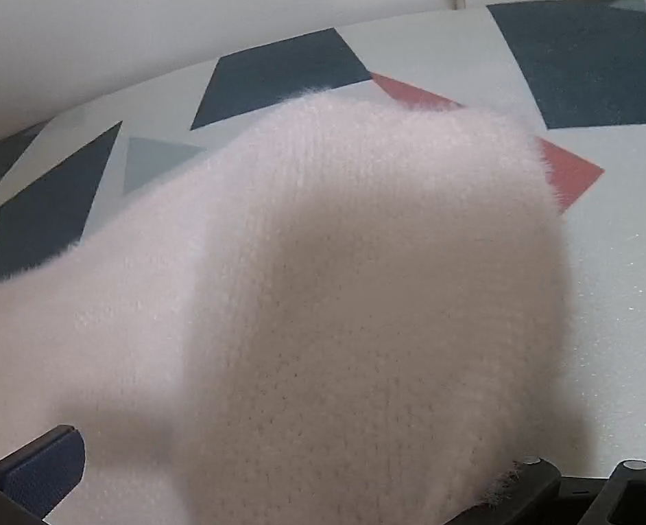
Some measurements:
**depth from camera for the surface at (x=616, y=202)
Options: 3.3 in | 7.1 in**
7.1 in

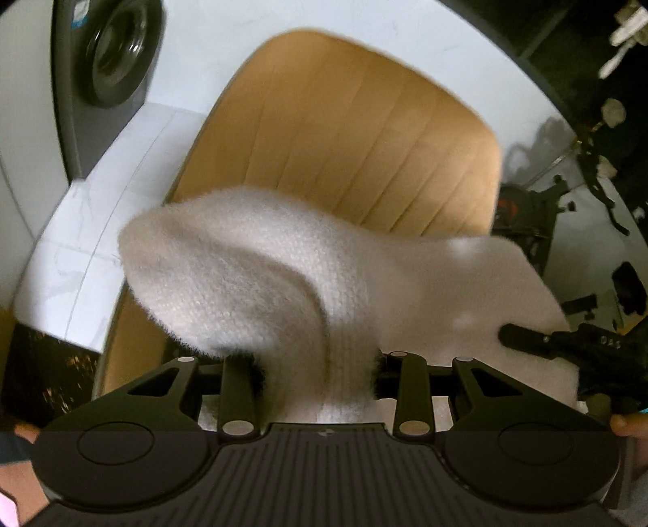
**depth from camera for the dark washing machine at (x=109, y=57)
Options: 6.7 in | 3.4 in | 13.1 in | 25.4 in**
25.4 in

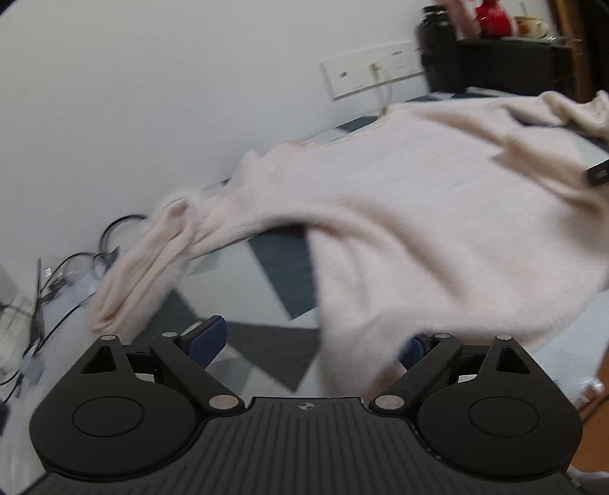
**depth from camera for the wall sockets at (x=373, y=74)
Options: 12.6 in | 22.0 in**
22.0 in

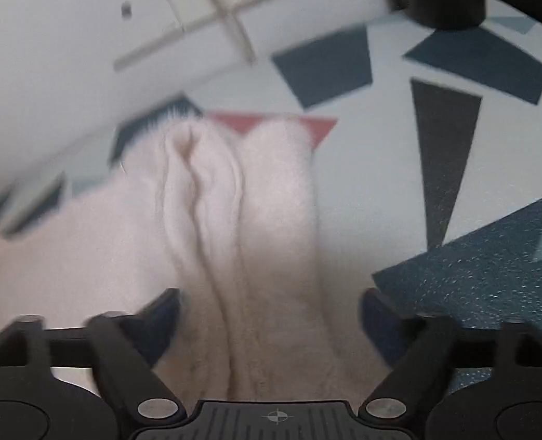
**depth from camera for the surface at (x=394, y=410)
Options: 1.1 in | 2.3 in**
2.3 in

